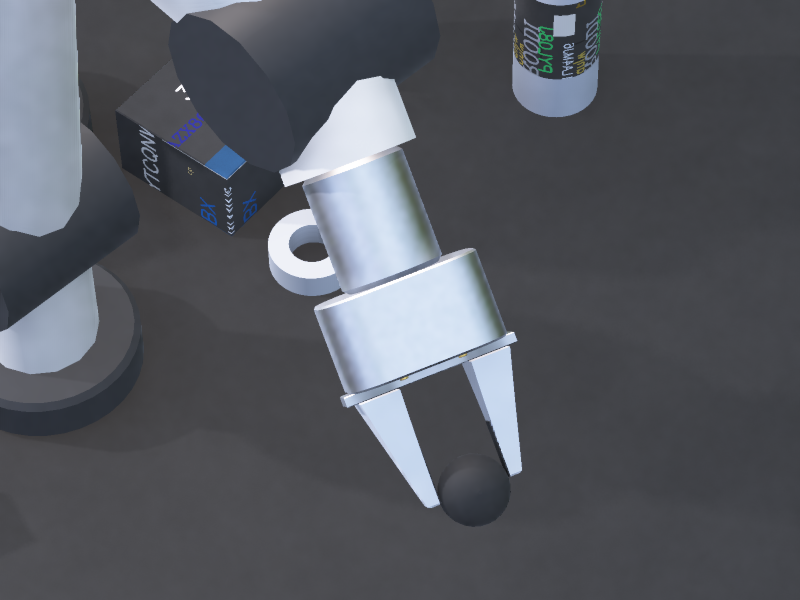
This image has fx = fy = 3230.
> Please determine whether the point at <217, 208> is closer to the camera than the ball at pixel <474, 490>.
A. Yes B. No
B
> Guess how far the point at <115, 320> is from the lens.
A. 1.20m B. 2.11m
B
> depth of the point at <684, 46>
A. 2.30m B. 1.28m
A
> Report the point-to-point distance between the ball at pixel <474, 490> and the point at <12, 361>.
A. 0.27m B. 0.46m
B
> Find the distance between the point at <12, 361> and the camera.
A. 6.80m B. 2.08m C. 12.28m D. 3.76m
B
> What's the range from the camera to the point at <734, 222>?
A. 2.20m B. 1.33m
A
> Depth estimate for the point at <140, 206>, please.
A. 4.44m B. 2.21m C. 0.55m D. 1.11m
B
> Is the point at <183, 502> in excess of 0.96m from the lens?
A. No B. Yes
B
